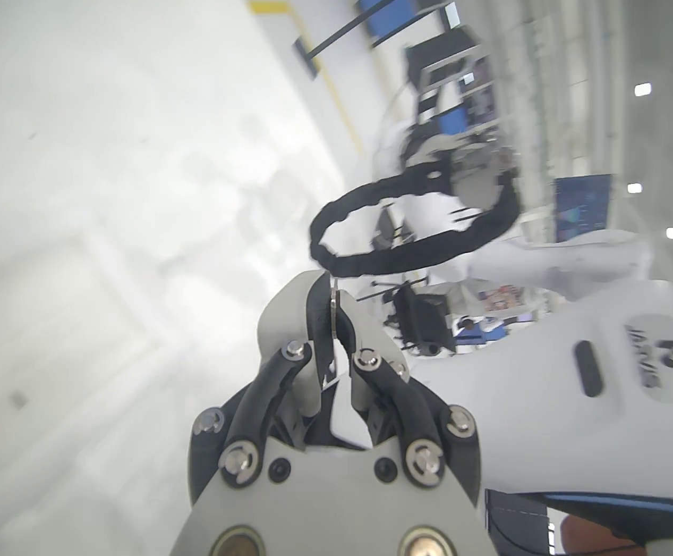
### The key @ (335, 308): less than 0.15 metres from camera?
Yes

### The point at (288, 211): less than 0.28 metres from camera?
No

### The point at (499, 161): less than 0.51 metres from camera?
Yes

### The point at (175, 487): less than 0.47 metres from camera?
Yes

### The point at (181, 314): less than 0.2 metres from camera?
No

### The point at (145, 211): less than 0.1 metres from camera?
No

